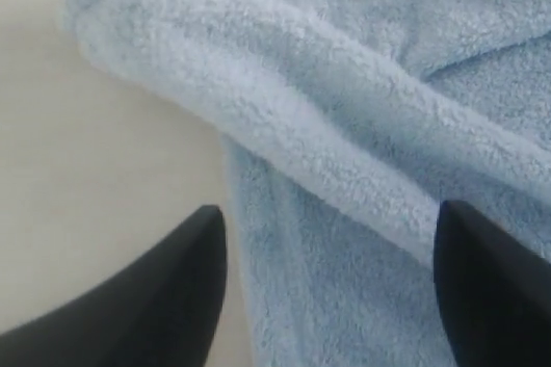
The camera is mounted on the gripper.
vertical gripper jog to the towel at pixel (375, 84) in wrist frame ... Up 0.6 inches.
end effector to the towel axial ... 3.8 inches.
gripper lateral delta to the towel ... Right 0.6 inches.
